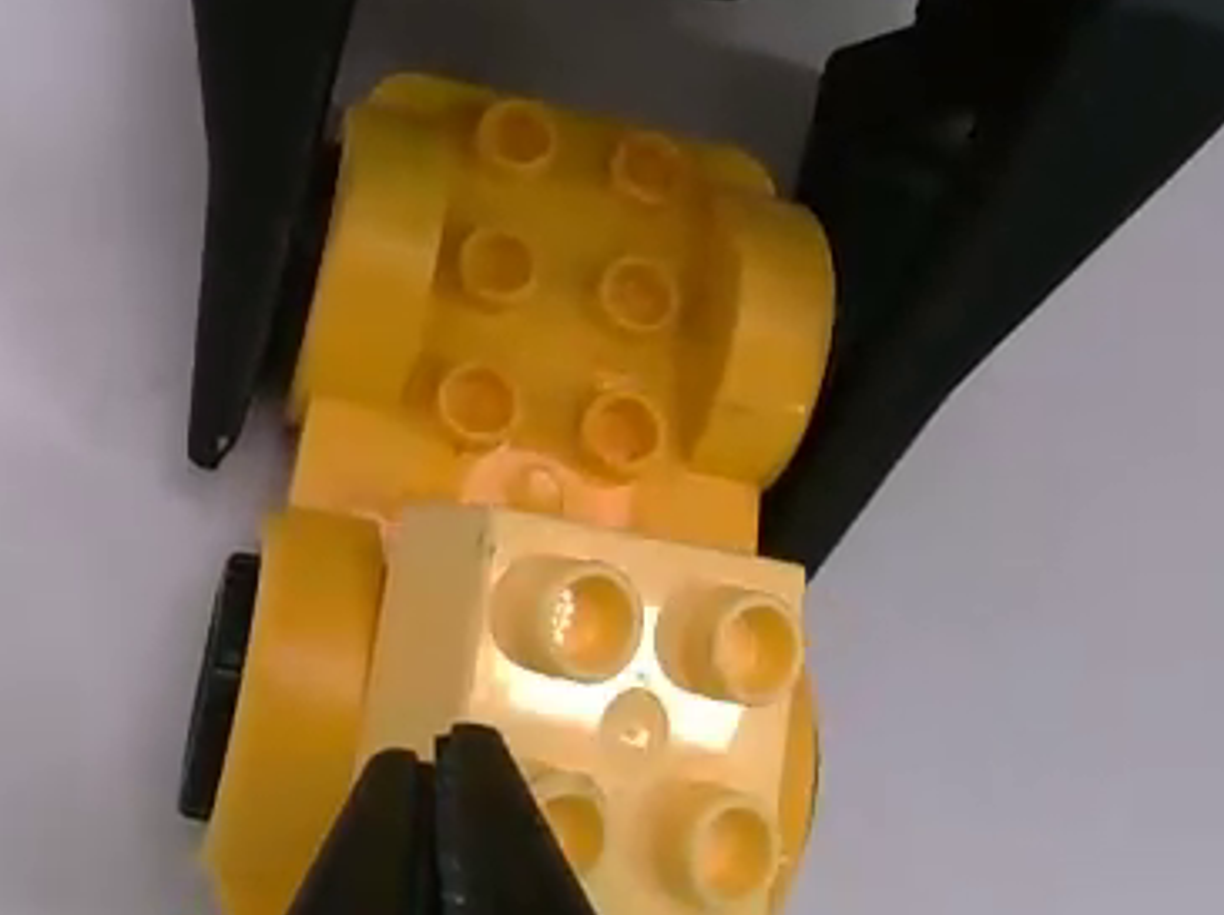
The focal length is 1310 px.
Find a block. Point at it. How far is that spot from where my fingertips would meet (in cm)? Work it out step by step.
Where the fingertips would meet: at (437, 812), depth: about 9.5 cm
Block: at (638, 661), depth: about 11.0 cm
Forward = object depth - fingertip depth = 11.0 - 9.5 = 1.5 cm
Right of the fingertips: about 1.7 cm
Down from the fingertips: about -0.7 cm
Total distance = sqrt(forward^2 + right^2 + down^2) = sqrt(1.5^2 + 1.7^2 + (-0.7)^2) = 2.4 cm
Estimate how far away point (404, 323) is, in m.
0.136
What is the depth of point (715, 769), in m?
0.110
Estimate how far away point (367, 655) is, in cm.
11.8
